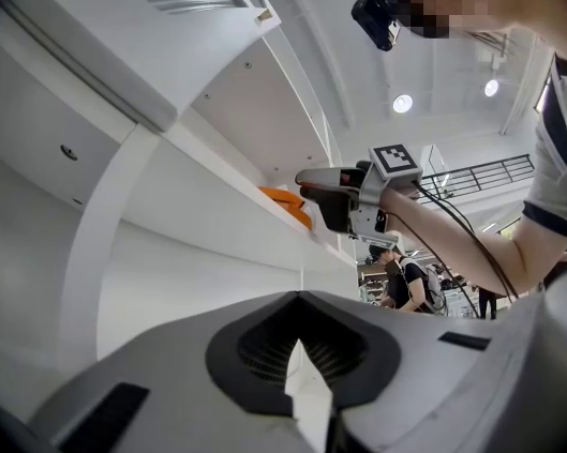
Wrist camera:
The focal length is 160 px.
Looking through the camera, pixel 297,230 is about 0.21 m away.
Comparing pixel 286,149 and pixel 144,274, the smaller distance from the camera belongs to pixel 144,274.
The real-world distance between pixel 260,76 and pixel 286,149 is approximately 0.22 m.
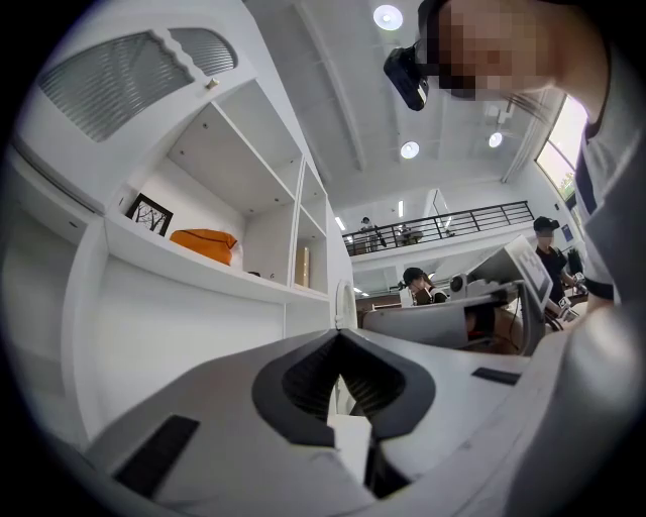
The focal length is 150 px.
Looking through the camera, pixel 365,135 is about 2.98 m away.
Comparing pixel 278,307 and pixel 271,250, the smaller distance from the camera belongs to pixel 271,250.
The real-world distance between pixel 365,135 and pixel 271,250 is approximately 3.95 m.
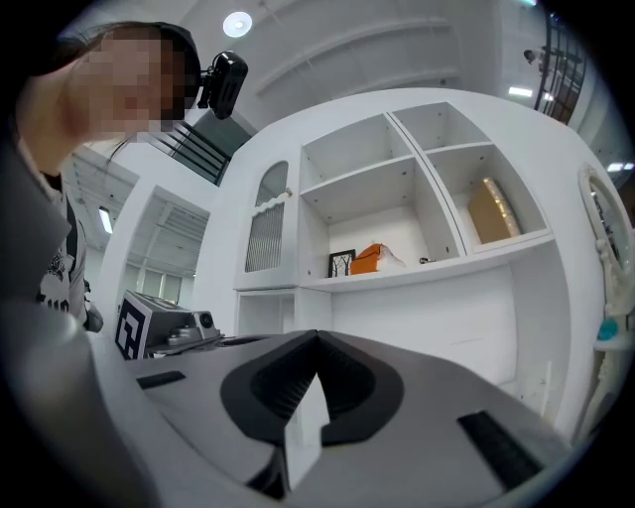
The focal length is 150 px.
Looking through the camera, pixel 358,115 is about 0.88 m away.
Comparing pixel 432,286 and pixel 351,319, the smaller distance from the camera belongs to pixel 432,286.
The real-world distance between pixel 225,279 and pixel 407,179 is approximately 1.23 m.
